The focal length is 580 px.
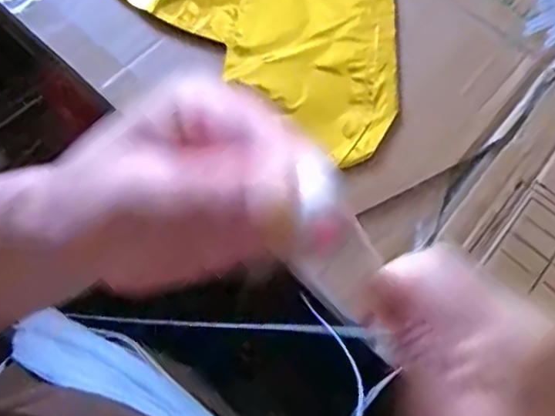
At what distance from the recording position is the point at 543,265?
0.380 metres

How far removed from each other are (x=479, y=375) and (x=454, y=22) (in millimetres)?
324

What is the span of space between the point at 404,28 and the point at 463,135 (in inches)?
3.85

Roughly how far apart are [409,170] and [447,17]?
0.466 feet

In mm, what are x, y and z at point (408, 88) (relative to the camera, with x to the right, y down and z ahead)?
(97, -90, 416)

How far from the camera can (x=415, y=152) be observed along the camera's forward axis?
1.315ft

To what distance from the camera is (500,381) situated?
198 millimetres

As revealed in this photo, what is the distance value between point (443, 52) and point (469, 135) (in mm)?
71

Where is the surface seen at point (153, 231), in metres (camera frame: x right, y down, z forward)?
(-0.037, 0.006, 0.180)

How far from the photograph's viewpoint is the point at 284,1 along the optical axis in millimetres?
435

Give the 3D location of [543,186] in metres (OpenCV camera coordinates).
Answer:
(0.186, -0.017, 0.398)

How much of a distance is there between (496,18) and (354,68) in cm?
13.2

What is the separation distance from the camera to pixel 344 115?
40.3 centimetres

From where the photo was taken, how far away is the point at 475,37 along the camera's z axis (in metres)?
0.437

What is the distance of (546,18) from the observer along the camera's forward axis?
44.5 cm

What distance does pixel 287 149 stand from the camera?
6.36 inches

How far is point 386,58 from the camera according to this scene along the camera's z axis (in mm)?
423
